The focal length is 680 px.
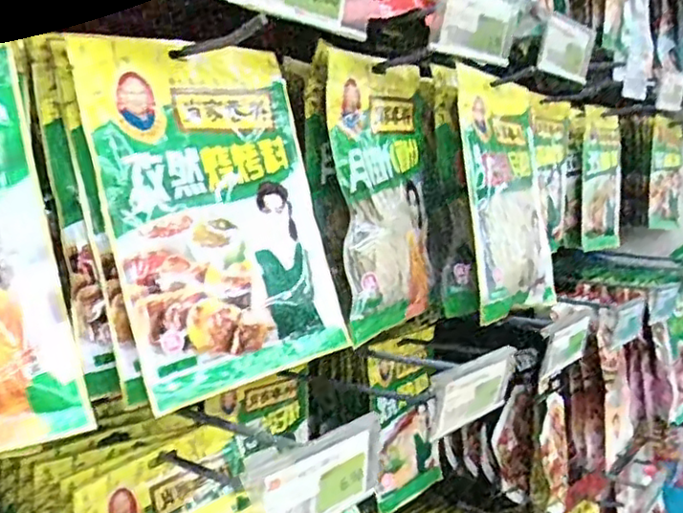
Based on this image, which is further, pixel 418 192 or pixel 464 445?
pixel 464 445

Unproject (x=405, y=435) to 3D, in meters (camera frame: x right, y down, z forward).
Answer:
(0.065, 0.184, 0.697)

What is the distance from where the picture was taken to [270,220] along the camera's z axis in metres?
0.41

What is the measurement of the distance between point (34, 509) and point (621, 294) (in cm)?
79.3

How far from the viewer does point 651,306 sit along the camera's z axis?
0.84 m

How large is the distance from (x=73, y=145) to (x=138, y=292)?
0.08 meters

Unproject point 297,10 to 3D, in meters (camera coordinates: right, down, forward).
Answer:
(-0.021, -0.119, 0.328)

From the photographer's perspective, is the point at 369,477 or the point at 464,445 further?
the point at 464,445

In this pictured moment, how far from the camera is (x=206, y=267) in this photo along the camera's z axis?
1.209 ft

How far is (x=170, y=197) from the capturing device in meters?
0.36

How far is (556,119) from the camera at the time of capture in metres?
0.77

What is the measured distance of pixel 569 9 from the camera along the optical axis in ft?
2.60

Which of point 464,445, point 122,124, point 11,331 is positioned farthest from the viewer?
point 464,445

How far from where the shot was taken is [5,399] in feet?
0.93

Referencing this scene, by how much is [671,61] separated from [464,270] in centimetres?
69.3

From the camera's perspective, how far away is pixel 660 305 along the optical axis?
0.84m

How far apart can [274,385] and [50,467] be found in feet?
0.80

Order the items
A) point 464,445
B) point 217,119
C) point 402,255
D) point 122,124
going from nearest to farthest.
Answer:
point 122,124 < point 217,119 < point 402,255 < point 464,445

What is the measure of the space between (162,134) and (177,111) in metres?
0.02

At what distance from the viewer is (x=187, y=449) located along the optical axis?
1.504 ft

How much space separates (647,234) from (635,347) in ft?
0.88

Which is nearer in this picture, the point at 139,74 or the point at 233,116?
the point at 139,74

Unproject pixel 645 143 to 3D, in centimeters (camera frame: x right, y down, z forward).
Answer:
(46.3, -17.3, 103.4)
